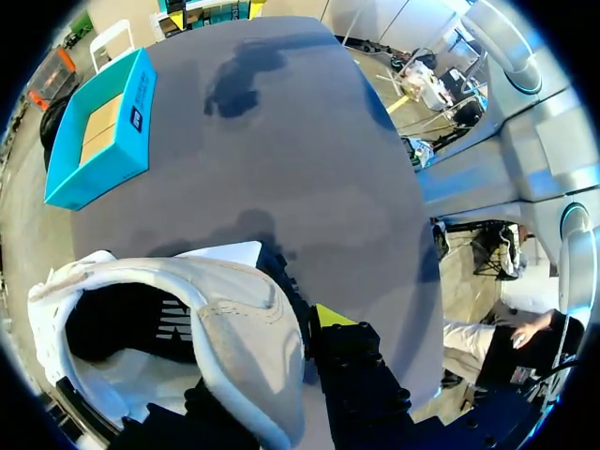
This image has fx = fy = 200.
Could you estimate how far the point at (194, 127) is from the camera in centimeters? Roughly 36.5 cm
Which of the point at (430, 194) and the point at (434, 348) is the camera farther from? The point at (430, 194)
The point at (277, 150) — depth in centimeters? Roughly 39.4 cm
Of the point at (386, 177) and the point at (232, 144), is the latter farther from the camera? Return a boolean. False
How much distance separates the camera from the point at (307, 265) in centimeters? Roughly 38.4 cm
